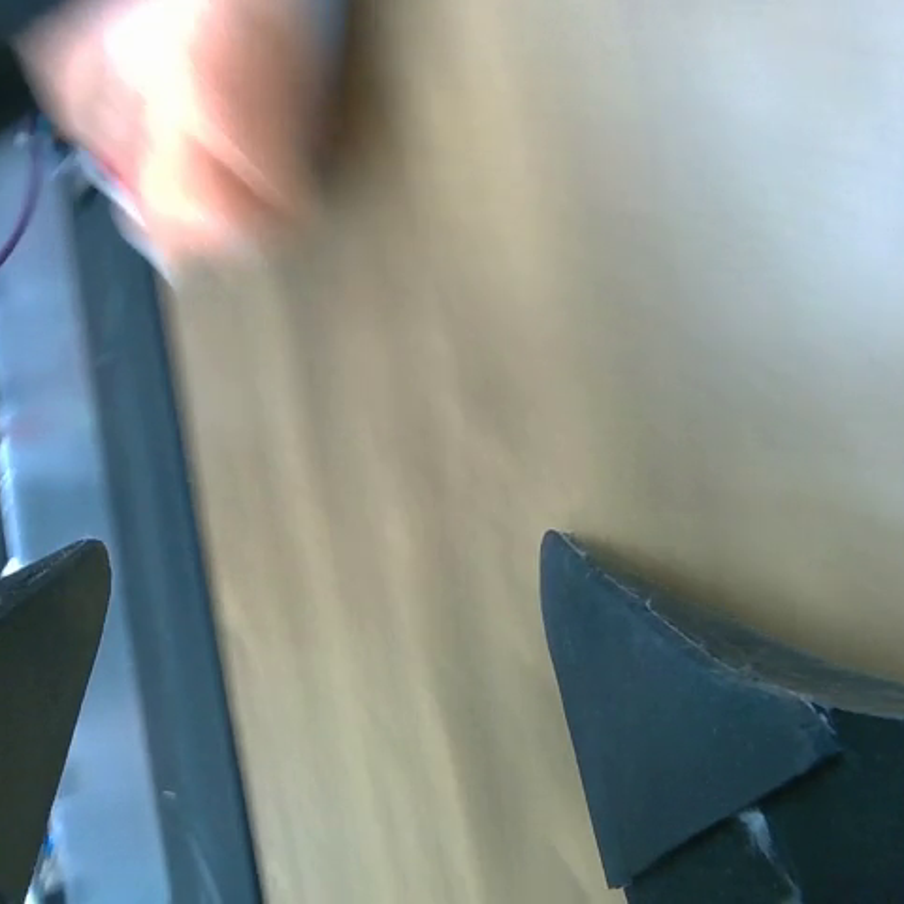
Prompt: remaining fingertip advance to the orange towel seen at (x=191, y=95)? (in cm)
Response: I'd say 7.2 centimetres.

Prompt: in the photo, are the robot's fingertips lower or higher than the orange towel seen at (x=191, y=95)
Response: The robot's fingertips are lower in the photo.

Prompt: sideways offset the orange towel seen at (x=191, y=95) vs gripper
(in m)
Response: Maybe 0.026 metres left.

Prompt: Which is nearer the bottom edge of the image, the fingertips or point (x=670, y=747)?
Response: Point (x=670, y=747) is nearer the bottom of the image than the fingertips.

